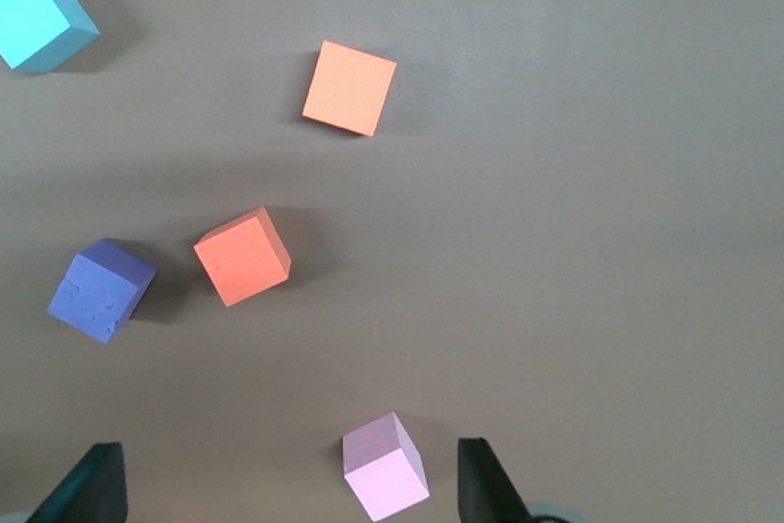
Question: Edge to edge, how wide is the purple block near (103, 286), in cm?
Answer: 6.2

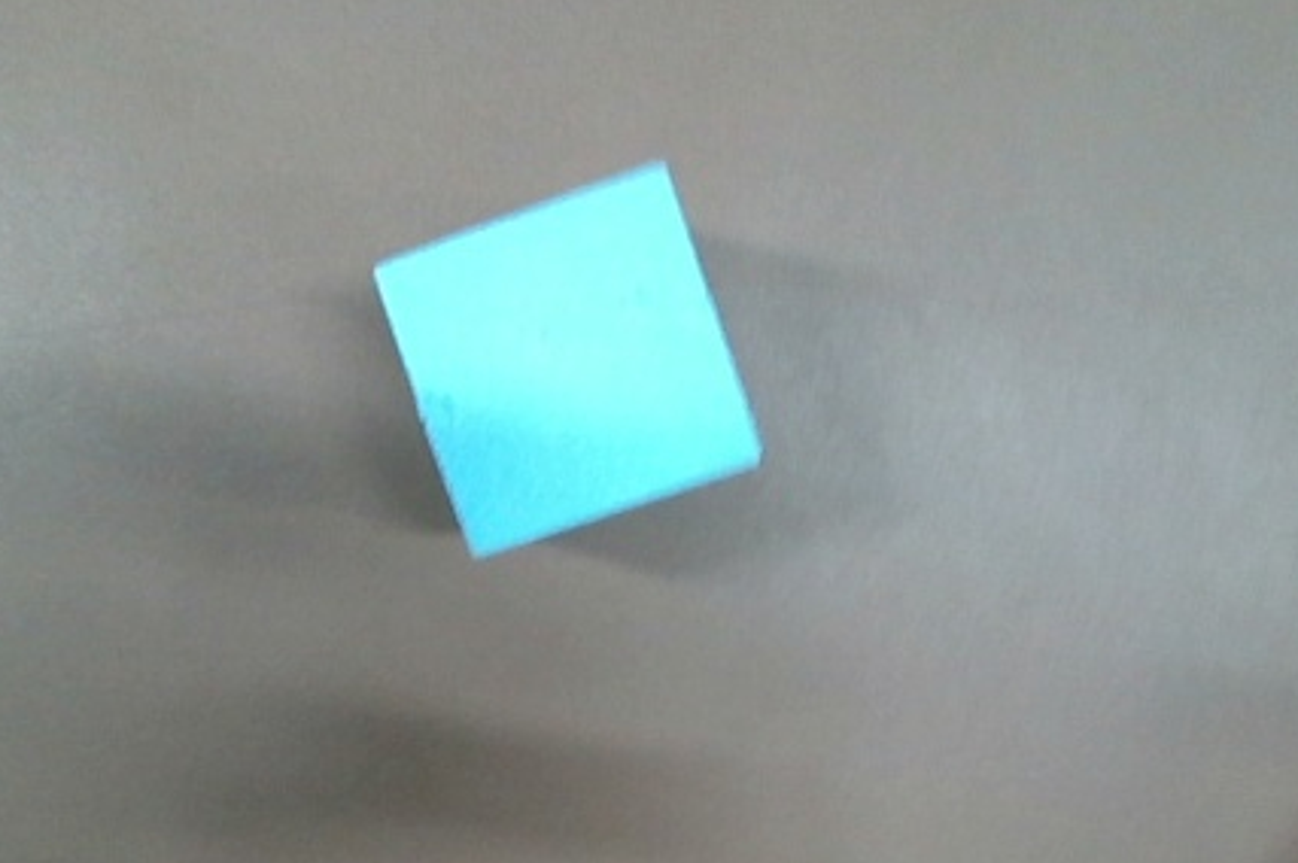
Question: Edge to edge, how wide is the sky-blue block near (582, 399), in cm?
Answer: 5.9

